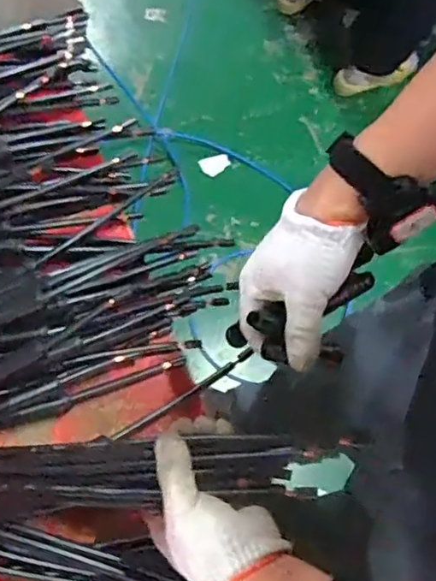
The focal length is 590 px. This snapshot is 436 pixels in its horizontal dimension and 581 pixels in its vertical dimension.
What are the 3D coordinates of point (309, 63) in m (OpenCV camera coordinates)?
(0.258, -0.677, 1.881)

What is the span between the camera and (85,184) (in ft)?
2.198

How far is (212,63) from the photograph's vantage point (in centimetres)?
179.5

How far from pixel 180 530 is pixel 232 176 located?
1317mm

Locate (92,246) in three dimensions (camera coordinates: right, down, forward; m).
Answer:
(-0.142, -0.050, 0.652)

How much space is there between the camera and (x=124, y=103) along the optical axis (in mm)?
1624

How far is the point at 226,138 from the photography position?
67.07 inches

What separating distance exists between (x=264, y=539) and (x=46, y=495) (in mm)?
190

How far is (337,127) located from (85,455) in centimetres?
153.1

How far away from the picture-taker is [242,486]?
0.501 m

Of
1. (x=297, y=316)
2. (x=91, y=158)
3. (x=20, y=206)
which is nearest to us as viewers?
(x=297, y=316)

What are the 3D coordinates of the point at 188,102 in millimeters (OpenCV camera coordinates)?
(-93, -531, 1717)

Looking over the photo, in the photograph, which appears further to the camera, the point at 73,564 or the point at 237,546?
the point at 73,564

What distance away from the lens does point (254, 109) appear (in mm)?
1761

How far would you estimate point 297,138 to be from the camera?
1.776 m

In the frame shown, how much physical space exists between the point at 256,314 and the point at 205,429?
0.356 ft

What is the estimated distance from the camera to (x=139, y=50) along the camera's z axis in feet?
5.591

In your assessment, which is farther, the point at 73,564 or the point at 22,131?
the point at 22,131

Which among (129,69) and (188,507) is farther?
(129,69)

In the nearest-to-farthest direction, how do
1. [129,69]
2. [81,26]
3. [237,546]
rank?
[237,546] < [81,26] < [129,69]

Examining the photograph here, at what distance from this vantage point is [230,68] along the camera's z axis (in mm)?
1804

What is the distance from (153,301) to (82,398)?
129mm

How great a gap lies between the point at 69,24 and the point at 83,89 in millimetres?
141
